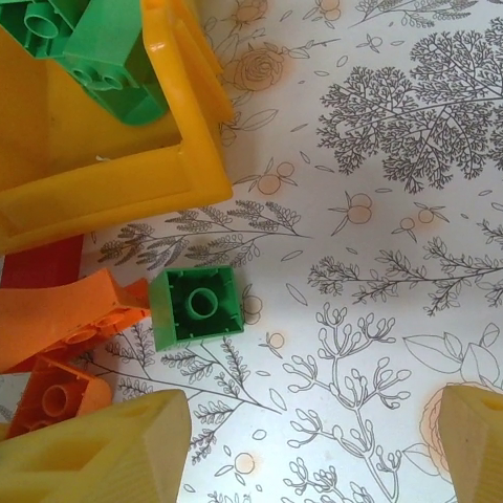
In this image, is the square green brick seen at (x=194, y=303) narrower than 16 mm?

no

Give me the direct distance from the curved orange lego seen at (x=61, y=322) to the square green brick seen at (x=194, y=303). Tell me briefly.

Close to 57 mm.

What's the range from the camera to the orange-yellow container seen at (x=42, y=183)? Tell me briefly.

Estimated at 174 mm.

